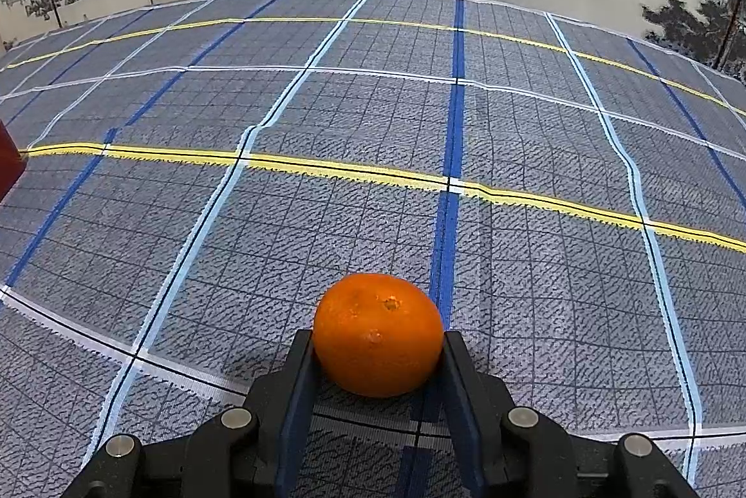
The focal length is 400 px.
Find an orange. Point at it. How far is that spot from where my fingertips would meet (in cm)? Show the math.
Where the fingertips would meet: at (378, 351), depth: about 12.9 cm
Orange: at (376, 326), depth: about 10.0 cm
Forward = object depth - fingertip depth = 10.0 - 12.9 = -2.9 cm
Right of the fingertips: about -0.1 cm
Down from the fingertips: about -1.5 cm
Distance = sqrt(forward^2 + right^2 + down^2) = sqrt((-2.9)^2 + (-0.1)^2 + (-1.5)^2) = 3.3 cm
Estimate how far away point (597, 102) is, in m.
0.239
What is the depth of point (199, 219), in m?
0.165
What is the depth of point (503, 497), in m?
0.063
